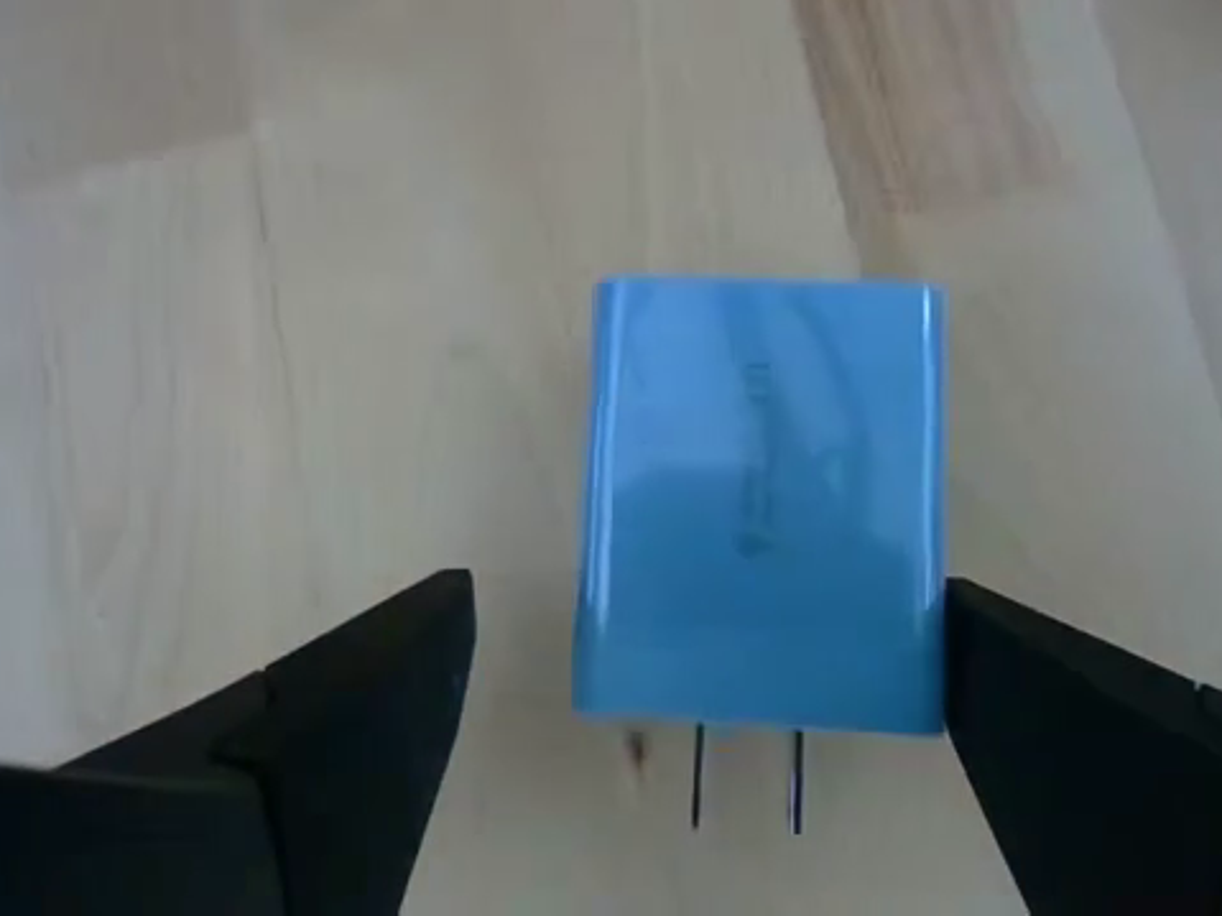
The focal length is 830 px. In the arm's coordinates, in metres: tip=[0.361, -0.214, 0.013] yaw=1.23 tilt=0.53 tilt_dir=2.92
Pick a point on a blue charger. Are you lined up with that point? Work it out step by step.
Blue charger: at (764, 511)
Spot straight below the gripper: (696, 608)
Gap right in the image ≈ 0.009 m
Gap up in the image ≈ 0.012 m
Image right, in the arm's axes = (cos(yaw), sin(yaw)) = (cos(1.23), sin(1.23)) = (0.334, 0.942)
Image up, in the arm's axes = (-sin(yaw), cos(yaw)) = (-0.942, 0.334)
Move = gap right × image right + gap up × image up = 0.009 × (0.334, 0.942) + 0.012 × (-0.942, 0.334) = (-0.008, 0.012) m
New position = tip + move = (0.361, -0.214) + (-0.008, 0.012) = (0.353, -0.202) m
Length of the move = √((-0.008)² + 0.012²) = 0.014 m
Lined up (within 0.02 m)? 0.014 < 0.02, so yes
